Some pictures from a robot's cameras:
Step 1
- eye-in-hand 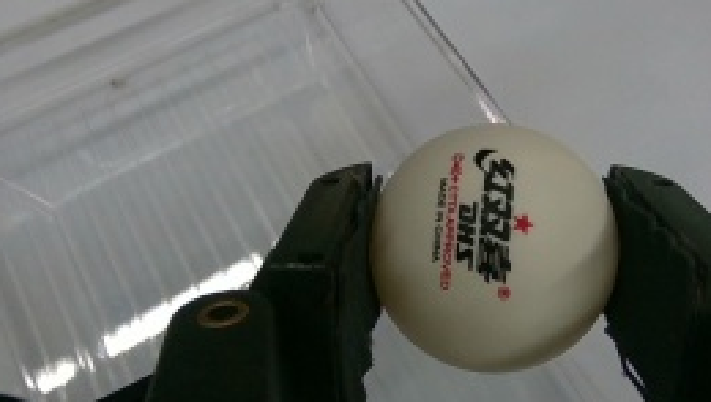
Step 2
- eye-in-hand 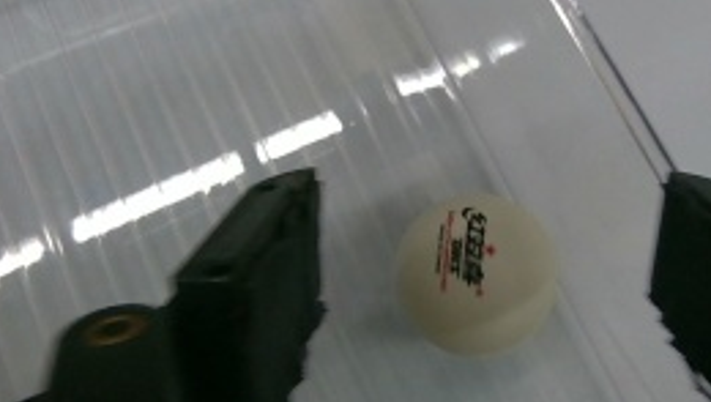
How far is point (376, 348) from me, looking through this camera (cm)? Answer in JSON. {"value_cm": 16.5}
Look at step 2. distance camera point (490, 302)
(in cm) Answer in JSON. {"value_cm": 13.9}
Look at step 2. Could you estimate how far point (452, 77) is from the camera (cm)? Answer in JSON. {"value_cm": 18.1}
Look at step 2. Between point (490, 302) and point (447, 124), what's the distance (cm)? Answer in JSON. {"value_cm": 6.2}
